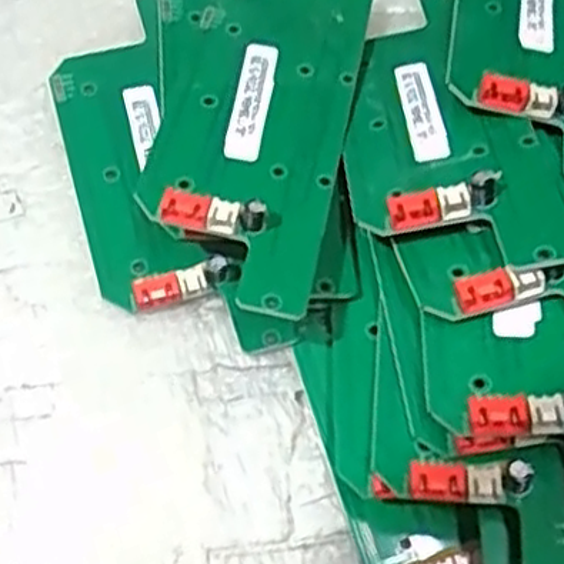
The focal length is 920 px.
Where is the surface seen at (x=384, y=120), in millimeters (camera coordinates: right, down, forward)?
(32, -50, 285)

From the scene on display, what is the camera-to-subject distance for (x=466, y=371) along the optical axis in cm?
23.4

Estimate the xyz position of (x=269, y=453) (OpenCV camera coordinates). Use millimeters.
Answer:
(-4, 49, 263)

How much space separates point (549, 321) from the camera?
0.784 feet

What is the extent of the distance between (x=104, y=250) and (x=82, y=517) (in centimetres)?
8.0

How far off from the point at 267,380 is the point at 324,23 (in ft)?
0.400

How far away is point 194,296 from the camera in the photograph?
0.277 m

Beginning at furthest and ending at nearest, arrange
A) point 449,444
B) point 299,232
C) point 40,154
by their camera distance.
point 40,154 → point 299,232 → point 449,444

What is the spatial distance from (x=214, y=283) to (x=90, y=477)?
6.7cm

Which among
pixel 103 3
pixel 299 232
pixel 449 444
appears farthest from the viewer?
pixel 103 3

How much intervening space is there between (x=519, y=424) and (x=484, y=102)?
0.330ft

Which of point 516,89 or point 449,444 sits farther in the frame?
point 516,89

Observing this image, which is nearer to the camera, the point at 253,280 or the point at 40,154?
the point at 253,280

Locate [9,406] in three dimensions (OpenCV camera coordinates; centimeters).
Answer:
(-7.9, 3.6, 26.5)

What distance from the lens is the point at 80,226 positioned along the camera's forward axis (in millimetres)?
288

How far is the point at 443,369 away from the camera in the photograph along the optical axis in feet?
0.775

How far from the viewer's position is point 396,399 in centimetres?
24.3

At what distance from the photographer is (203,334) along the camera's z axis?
0.277 m

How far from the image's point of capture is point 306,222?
262 mm

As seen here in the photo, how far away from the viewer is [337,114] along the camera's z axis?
0.285 metres

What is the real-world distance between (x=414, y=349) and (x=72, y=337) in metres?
0.101

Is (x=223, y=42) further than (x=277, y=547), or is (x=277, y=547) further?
(x=223, y=42)

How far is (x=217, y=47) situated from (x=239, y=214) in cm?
7.2
